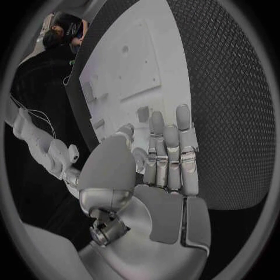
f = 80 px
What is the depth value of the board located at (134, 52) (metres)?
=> about 0.117 metres
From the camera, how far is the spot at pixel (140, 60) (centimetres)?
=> about 12.0 centimetres
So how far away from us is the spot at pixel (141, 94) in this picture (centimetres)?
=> about 16.1 centimetres
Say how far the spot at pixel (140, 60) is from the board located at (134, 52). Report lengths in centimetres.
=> about 2.1 centimetres
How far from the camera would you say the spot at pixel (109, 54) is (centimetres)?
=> about 14.3 centimetres
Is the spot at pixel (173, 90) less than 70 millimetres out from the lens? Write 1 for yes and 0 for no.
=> 0
